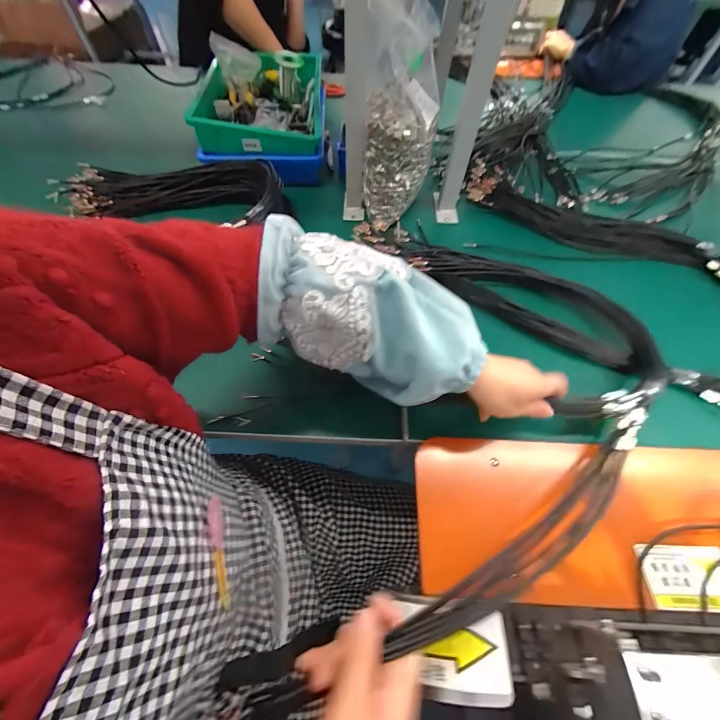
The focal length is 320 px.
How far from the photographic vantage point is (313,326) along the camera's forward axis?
289 mm

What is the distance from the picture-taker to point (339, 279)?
0.894 ft

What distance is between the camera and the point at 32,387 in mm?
158

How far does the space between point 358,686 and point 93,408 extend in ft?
0.811

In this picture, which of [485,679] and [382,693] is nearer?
[382,693]

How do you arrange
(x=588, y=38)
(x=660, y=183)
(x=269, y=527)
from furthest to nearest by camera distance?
(x=588, y=38), (x=660, y=183), (x=269, y=527)

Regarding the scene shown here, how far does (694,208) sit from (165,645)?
102.6cm

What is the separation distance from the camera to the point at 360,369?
33.5 cm

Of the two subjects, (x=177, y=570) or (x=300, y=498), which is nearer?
(x=177, y=570)

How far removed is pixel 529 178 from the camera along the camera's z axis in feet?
2.158

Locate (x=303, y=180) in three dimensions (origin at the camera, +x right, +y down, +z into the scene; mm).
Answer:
(-121, -380, 669)

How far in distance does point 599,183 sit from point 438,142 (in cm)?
37.4

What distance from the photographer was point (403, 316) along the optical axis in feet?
0.920

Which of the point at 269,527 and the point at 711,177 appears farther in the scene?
the point at 711,177

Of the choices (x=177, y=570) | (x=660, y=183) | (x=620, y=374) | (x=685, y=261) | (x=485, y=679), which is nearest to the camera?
(x=177, y=570)

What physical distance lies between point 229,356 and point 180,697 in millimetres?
325

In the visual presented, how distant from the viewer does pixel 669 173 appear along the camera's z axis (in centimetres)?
70.9

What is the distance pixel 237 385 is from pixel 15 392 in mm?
288

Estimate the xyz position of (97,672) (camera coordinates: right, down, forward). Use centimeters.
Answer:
(-12.1, 14.4, 14.6)

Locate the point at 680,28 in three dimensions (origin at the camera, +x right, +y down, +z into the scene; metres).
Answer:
(0.961, -0.994, 0.945)

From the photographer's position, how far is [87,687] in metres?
0.141

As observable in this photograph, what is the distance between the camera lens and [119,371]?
0.621 feet

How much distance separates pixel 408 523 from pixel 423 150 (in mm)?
598
